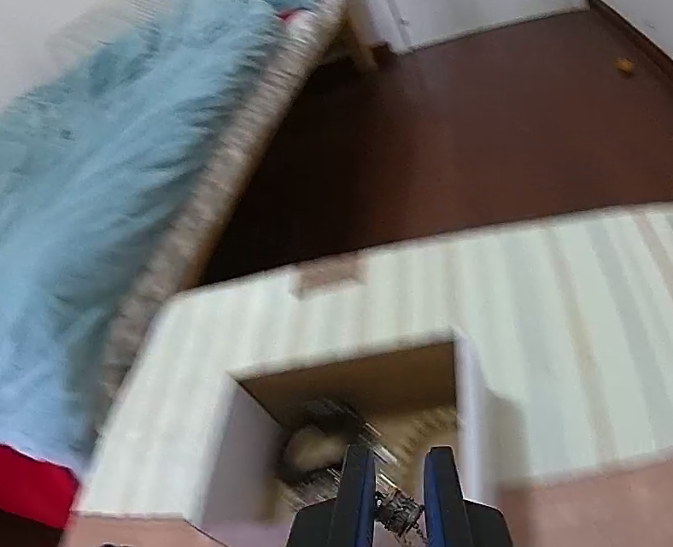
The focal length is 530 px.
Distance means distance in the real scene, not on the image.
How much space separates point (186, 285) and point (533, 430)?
2.023ft

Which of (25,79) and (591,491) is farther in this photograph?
(25,79)

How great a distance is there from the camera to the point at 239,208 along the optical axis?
178.7 cm

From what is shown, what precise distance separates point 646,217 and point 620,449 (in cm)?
23.0

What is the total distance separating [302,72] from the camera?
4.622ft

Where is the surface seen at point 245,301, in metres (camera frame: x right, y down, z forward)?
(-0.099, 0.029, 0.566)

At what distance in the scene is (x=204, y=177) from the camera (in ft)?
2.93

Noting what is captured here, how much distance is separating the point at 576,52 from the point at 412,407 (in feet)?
5.99

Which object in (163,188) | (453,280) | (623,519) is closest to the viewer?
(623,519)

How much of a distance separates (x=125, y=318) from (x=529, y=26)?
214.3 centimetres

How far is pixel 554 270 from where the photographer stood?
1.352ft

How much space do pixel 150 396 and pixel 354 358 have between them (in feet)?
0.92

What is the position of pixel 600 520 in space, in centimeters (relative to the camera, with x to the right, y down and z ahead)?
(15.2, 14.2, 25.5)

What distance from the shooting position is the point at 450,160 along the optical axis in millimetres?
1469

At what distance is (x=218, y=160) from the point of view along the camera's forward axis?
3.103 ft

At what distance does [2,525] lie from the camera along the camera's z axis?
3.771 ft

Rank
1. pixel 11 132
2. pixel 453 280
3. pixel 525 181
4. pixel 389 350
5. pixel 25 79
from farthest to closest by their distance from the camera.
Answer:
pixel 25 79
pixel 11 132
pixel 525 181
pixel 453 280
pixel 389 350

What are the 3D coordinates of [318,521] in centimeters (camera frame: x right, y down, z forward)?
(-0.4, 4.3, 8.5)

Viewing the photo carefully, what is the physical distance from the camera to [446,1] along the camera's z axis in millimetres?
2150

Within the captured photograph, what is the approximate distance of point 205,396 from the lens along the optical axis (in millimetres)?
484

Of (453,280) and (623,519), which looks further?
(453,280)

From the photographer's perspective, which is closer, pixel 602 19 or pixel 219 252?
pixel 219 252

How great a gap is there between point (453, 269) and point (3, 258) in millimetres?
569
